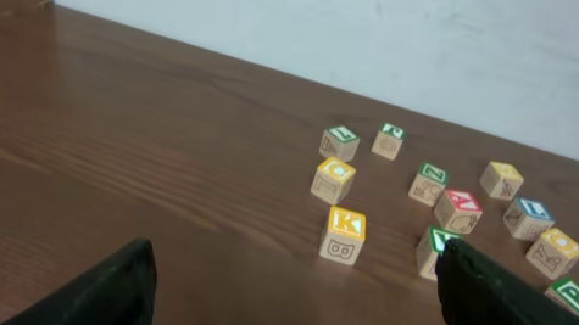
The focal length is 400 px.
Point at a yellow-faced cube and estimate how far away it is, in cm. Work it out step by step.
Location: (555, 253)
Edge pixels: (540, 271), (569, 236)
Size in pixels = √((569 - 540)² + (271 - 236)²) = 45 px
Physical size ≈ 4.2 cm
Depth = focal length · physical size / size in pixels = 400 · 4.2 / 45 = 37.3 cm
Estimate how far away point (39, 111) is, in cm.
40.5
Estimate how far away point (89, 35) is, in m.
0.591
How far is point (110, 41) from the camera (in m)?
0.590
